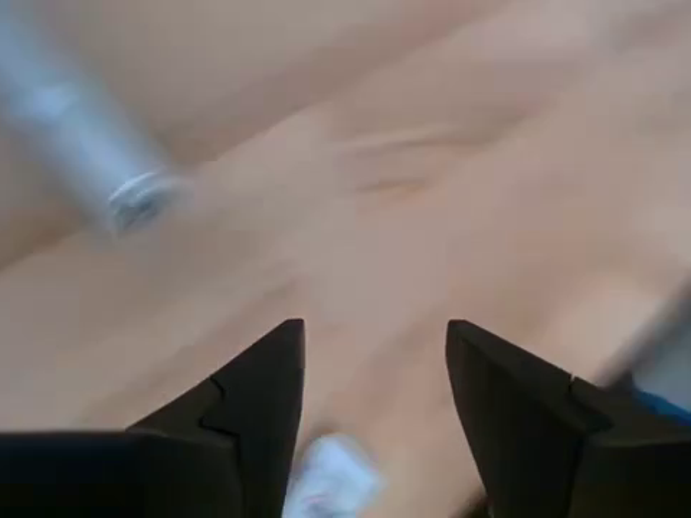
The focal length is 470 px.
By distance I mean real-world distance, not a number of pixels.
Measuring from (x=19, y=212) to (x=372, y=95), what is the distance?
119 millimetres

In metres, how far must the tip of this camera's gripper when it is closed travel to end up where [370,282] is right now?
0.07

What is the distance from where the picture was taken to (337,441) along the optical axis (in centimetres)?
18.6

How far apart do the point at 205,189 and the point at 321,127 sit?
46 millimetres

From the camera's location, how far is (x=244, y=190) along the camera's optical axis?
15.4 centimetres

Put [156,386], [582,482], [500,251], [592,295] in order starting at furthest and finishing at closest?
[592,295] → [500,251] → [156,386] → [582,482]

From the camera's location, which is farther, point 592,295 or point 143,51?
point 592,295

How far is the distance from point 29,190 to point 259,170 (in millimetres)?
66

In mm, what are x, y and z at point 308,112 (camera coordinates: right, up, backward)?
(-13, 50, -160)

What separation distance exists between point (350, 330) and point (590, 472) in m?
0.13

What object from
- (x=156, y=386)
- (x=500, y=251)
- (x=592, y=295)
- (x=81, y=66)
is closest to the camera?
(x=81, y=66)

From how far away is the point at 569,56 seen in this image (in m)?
0.21

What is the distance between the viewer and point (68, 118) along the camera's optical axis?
0.400ft

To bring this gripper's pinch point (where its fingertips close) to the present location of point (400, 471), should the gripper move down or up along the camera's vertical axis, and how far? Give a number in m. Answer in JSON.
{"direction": "down", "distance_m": 0.075}

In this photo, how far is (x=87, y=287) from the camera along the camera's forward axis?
13.7 cm

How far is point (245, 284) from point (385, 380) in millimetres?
75

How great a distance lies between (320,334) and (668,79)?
235mm

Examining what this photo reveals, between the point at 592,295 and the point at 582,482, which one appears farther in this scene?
the point at 592,295

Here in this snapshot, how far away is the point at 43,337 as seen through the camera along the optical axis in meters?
0.13

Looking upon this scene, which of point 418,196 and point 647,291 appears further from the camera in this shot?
point 647,291

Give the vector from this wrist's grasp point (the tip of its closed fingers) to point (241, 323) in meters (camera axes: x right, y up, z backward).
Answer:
(-0.044, -0.002, -0.052)

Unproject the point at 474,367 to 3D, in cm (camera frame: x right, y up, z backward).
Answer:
(2.4, -2.1, -8.9)

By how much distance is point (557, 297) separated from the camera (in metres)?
0.24

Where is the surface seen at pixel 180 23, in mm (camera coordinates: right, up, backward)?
(-49, 70, -137)

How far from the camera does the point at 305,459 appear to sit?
18.1 centimetres

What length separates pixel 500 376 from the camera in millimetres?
78

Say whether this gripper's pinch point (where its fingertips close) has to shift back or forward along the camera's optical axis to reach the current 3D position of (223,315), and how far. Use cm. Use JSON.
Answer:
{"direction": "forward", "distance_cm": 4.8}
